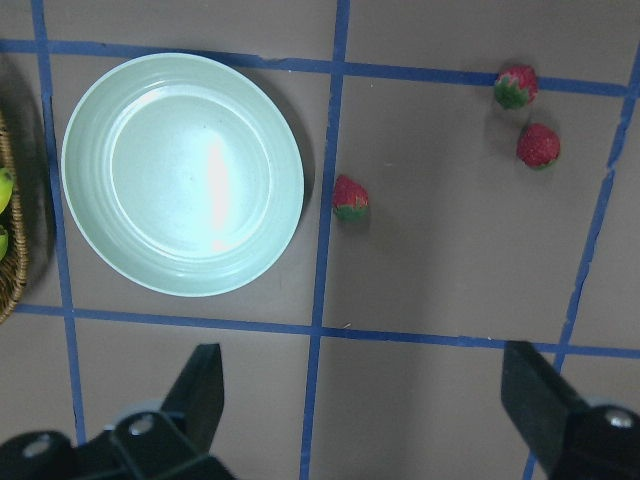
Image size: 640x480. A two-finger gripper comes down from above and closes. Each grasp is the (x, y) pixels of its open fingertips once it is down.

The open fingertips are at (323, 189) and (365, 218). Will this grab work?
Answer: Yes

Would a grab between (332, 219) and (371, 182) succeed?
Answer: Yes

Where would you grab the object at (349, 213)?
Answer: [[320, 200], [379, 194]]

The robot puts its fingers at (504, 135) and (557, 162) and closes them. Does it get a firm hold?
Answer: Yes

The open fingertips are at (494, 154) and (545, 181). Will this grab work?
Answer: No

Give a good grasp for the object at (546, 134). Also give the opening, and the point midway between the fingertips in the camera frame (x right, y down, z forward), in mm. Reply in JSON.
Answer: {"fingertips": [[519, 178], [547, 113]], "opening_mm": 55, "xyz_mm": [167, -75, 382]}

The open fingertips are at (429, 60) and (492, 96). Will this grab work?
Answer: No

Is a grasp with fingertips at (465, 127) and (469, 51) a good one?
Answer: No

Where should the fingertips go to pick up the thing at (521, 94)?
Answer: [[505, 121], [514, 53]]

